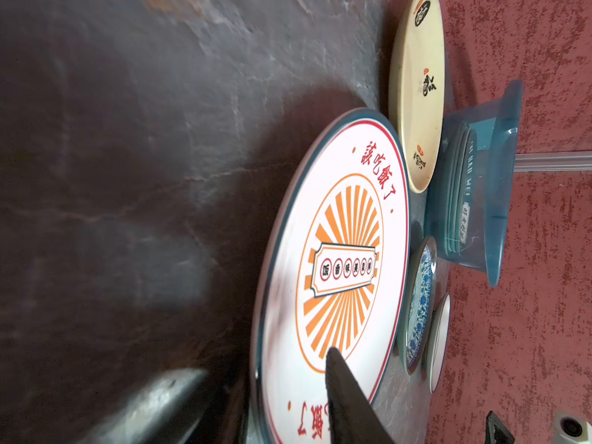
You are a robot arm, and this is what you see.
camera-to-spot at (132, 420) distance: 2.7 inches
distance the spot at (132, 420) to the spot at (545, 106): 27.5 inches
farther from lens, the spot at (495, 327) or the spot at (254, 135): the spot at (495, 327)
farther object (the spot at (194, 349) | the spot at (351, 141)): the spot at (351, 141)
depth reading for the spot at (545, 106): 18.8 inches
